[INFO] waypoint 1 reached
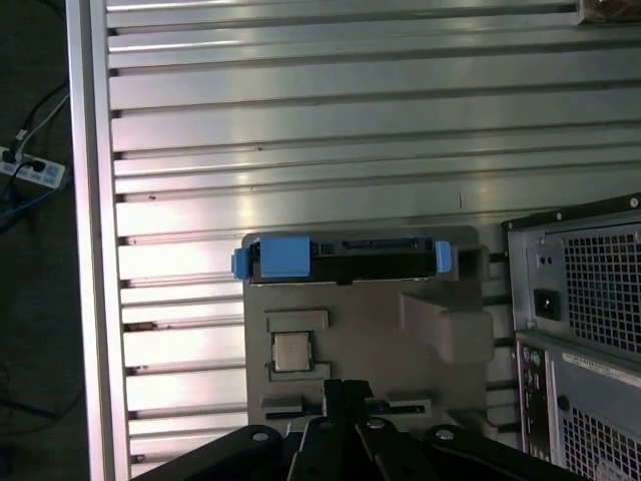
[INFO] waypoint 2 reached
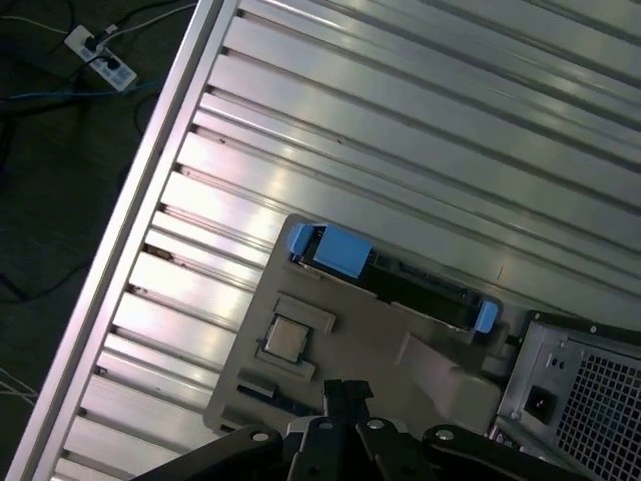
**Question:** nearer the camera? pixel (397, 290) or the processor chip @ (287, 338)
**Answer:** pixel (397, 290)

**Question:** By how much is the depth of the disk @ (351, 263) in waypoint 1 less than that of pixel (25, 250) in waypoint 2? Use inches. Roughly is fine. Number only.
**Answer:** 38

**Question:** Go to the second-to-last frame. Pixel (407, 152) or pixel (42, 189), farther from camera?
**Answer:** pixel (42, 189)

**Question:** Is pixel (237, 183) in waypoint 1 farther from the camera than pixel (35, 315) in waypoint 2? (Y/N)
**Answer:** N

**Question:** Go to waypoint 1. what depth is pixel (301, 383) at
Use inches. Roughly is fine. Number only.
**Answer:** 14

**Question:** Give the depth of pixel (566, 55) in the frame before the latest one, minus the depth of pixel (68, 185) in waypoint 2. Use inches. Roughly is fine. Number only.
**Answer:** -32

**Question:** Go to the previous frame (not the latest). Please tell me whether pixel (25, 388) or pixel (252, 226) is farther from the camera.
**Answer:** pixel (25, 388)

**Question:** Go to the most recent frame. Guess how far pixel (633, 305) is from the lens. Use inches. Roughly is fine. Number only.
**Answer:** 15

